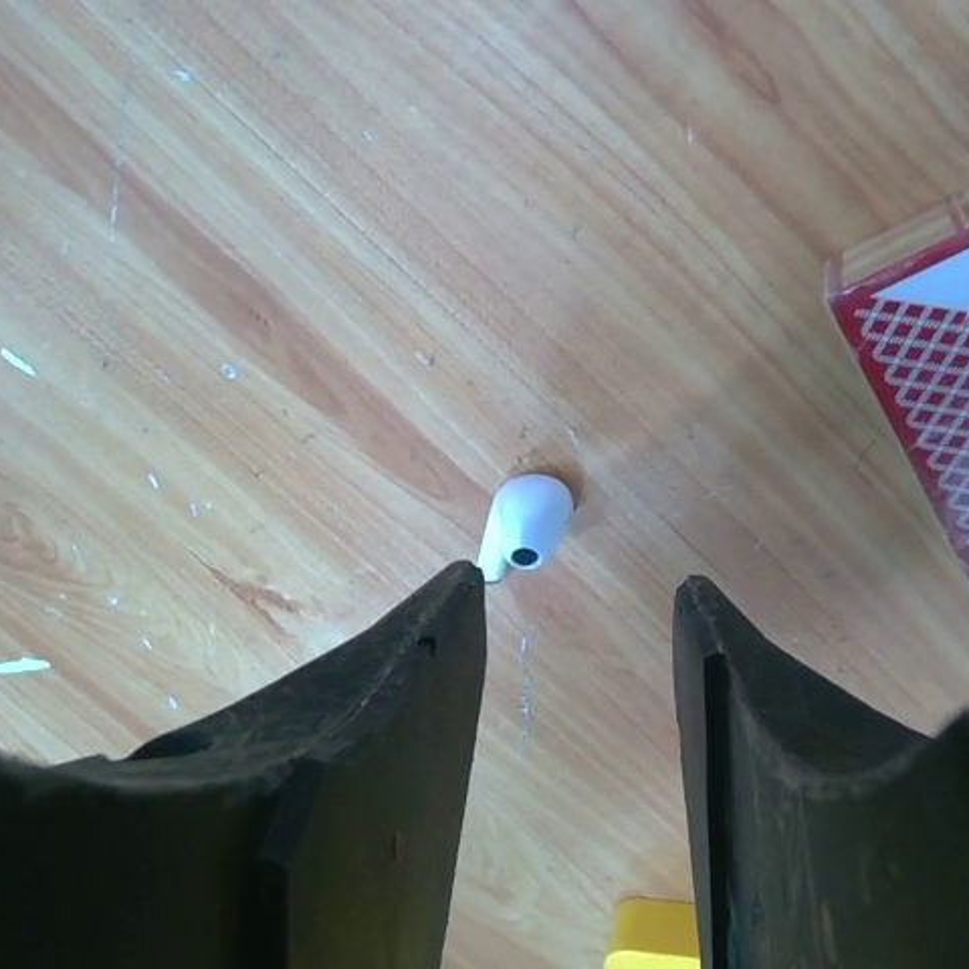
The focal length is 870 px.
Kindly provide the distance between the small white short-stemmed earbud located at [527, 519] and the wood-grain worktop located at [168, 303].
3.4 inches or so.
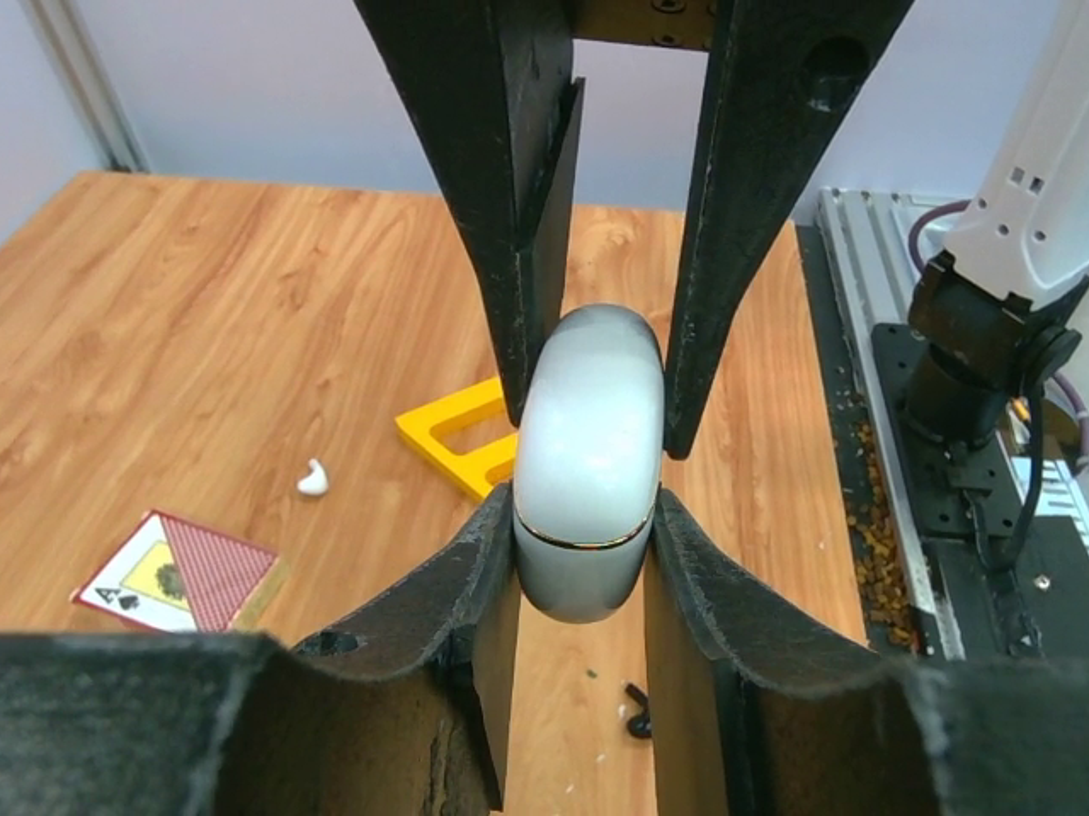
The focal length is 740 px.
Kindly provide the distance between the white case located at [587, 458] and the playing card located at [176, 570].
15.4 inches or so.
